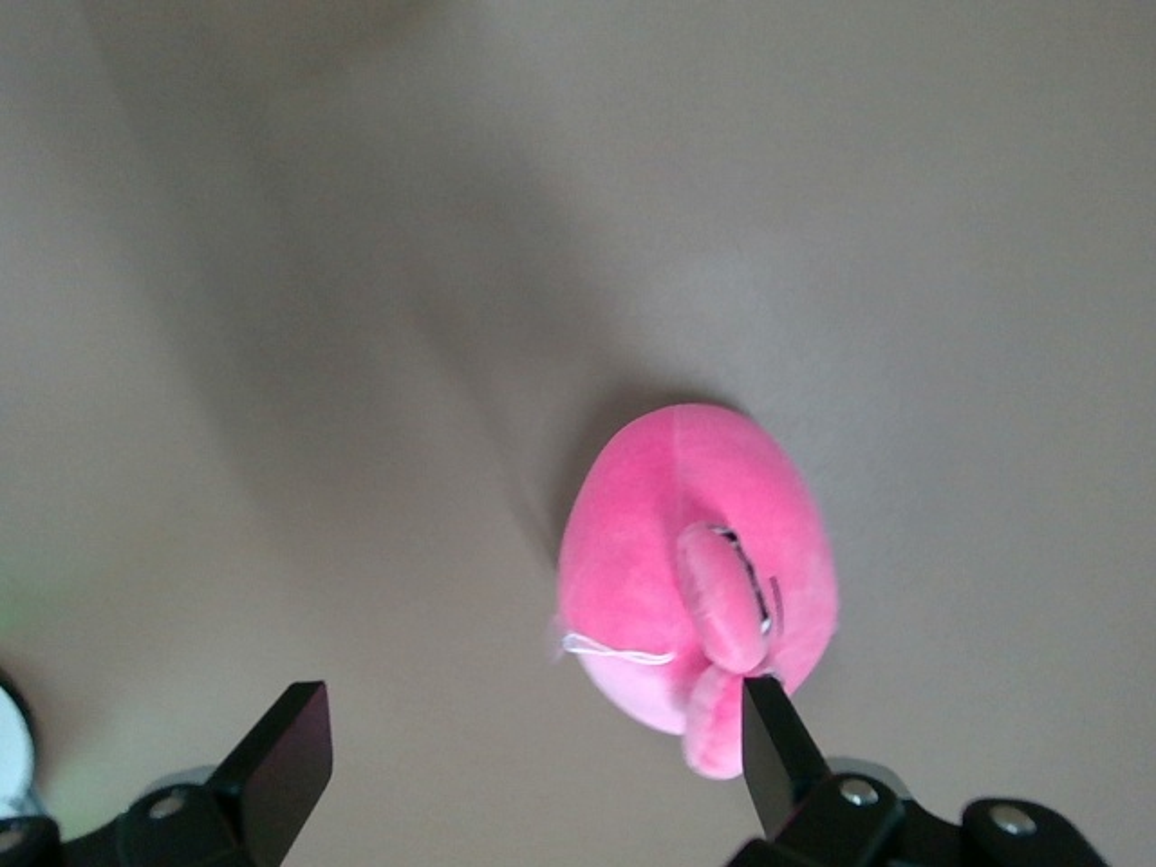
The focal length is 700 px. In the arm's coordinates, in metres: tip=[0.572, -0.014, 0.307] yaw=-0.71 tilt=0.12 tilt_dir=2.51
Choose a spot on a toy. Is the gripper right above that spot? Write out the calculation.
Toy: at (698, 571)
Going straight down, the gripper lands at: (605, 500)
Gap right in the picture ≈ 0.044 m
Gap up in the picture ≈ -0.013 m
Picture right, in the arm's axes = (cos(yaw), sin(yaw)) = (cos(-0.71), sin(-0.71)) = (0.758, -0.652)
Picture up, in the arm's axes = (-sin(yaw), cos(yaw)) = (0.652, 0.758)
Move = gap right * picture right + gap up * picture up = 0.044 * (0.758, -0.652) + (-0.013) * (0.652, 0.758) = (0.025, -0.039) m
Goal = tip + move = (0.572, -0.014) + (0.025, -0.039) = (0.597, -0.053) m
Length of the move = sqrt(0.025^2 + (-0.039)^2) = 0.046 m
Lined up (within 0.02 m)? 0.046 >= 0.02, so no
